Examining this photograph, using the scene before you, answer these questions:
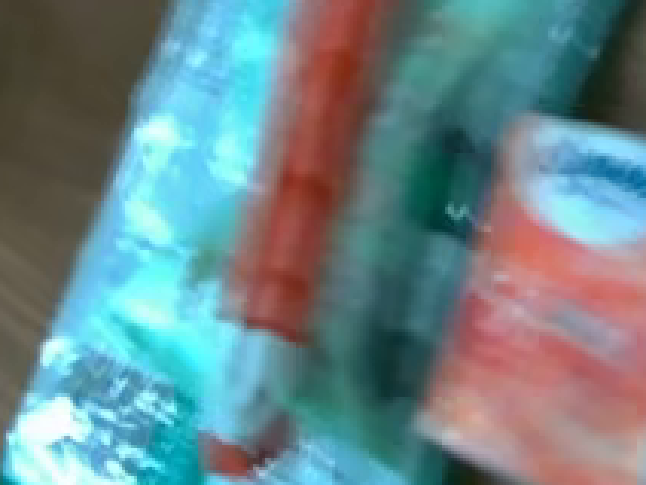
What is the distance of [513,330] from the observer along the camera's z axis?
0.621ft

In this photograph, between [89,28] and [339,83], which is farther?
[89,28]

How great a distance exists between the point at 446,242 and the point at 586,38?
56mm

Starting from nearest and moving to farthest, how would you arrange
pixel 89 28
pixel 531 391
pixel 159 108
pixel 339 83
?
1. pixel 531 391
2. pixel 339 83
3. pixel 159 108
4. pixel 89 28

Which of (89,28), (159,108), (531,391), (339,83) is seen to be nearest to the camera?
(531,391)

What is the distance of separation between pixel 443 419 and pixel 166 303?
8.4 centimetres

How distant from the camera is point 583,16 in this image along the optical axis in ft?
0.716

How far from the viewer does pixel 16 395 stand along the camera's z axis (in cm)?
33.0

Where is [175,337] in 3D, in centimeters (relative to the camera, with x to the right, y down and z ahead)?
(-3.4, 2.2, 23.9)

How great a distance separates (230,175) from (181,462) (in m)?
0.076

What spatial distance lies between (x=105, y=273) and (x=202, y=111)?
53 millimetres

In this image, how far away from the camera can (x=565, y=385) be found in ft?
0.614

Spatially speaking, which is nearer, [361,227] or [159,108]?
[361,227]

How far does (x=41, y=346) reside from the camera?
328mm

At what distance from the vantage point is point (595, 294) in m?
0.186

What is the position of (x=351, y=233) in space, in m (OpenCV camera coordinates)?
(0.006, -0.002, 0.207)

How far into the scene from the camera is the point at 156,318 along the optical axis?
0.807 ft

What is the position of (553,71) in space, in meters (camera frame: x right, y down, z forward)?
(0.052, -0.038, 0.219)

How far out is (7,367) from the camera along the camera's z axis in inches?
13.22

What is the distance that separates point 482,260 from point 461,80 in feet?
0.143

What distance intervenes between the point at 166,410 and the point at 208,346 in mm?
44

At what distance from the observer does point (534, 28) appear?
21.8cm

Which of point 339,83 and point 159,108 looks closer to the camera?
point 339,83
